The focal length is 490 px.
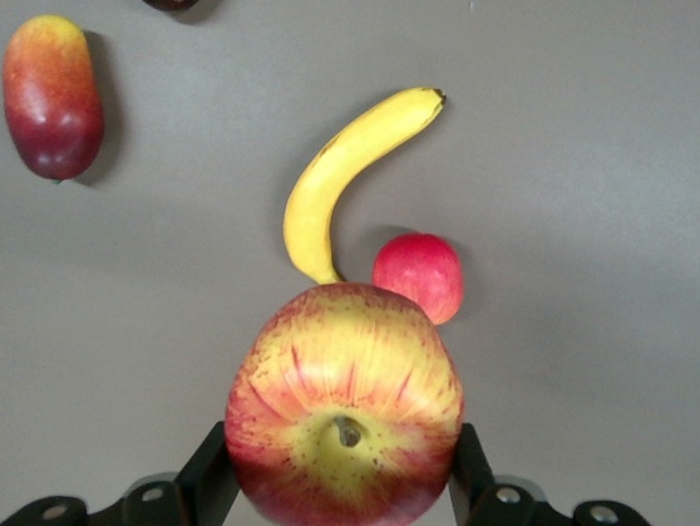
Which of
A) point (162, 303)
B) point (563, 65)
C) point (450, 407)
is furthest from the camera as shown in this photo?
point (162, 303)

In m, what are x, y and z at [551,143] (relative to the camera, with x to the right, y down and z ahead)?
(0.172, -0.102, 0.408)

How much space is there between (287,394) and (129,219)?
1.212 ft

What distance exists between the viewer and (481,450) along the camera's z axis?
0.136 m

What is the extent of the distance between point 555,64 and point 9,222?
493 mm

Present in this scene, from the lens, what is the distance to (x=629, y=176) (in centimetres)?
40.9

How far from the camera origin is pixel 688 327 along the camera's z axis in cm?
43.2

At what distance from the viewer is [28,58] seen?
0.369 meters

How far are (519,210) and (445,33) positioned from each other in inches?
6.29

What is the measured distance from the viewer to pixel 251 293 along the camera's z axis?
449mm

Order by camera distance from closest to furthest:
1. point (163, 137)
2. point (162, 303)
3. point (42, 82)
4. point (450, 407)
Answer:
point (450, 407) → point (42, 82) → point (163, 137) → point (162, 303)

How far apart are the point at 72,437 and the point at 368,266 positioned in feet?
1.115

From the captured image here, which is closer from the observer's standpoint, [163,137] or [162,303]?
[163,137]

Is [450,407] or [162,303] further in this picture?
[162,303]

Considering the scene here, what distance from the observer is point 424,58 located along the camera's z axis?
0.401 m

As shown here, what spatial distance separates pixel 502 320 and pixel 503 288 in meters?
0.031

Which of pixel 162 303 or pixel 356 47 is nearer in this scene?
pixel 356 47

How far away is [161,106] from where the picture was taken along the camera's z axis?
1.380 ft

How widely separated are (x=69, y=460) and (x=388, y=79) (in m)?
0.476

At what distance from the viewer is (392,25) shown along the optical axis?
1.307ft

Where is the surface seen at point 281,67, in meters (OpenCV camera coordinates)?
(-0.056, -0.162, 0.409)

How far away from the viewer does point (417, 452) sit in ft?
0.424

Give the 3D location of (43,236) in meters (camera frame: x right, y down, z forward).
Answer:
(-0.275, -0.023, 0.448)
